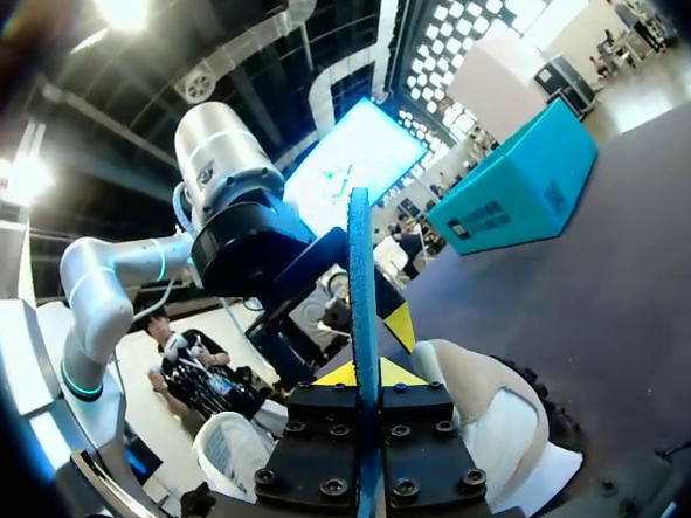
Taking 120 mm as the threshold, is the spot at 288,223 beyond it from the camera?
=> yes
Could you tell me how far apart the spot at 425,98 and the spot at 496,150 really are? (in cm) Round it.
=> 704 cm
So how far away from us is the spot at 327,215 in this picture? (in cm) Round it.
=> 183 cm
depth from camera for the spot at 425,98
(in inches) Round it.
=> 227 in
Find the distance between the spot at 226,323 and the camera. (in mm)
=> 4583 mm
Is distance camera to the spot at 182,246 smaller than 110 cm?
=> yes
